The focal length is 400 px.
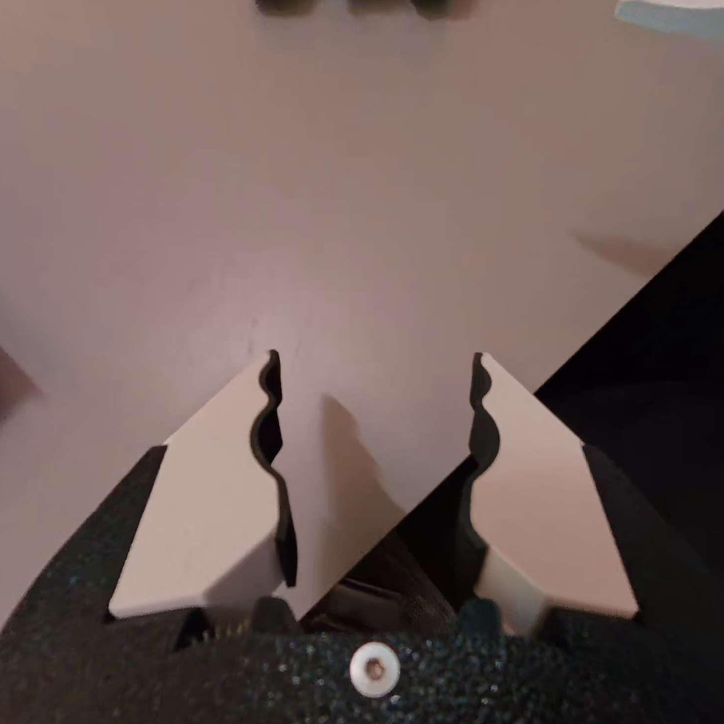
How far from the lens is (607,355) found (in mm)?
242

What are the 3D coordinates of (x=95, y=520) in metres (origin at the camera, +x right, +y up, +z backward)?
(-0.049, -0.030, -0.074)

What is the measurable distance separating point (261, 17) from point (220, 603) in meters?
0.292

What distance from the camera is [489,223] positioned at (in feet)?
0.694

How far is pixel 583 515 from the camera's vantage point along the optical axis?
7.1cm

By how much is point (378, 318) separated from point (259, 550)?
150mm

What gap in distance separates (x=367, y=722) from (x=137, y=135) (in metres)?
0.276

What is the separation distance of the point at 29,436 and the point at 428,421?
197mm

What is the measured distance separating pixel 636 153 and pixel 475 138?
0.279 feet

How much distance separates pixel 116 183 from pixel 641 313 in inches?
12.31

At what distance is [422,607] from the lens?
0.223 m

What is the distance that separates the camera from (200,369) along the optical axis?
8.05 inches

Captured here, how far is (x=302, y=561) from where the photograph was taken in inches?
7.18

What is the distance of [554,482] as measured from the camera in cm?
7.9

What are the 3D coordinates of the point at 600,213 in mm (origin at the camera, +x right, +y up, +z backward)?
(125, 76, -209)

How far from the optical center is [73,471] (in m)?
0.197

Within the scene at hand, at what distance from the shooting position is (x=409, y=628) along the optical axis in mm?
214

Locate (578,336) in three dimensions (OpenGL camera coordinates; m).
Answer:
(0.109, 0.011, -0.197)
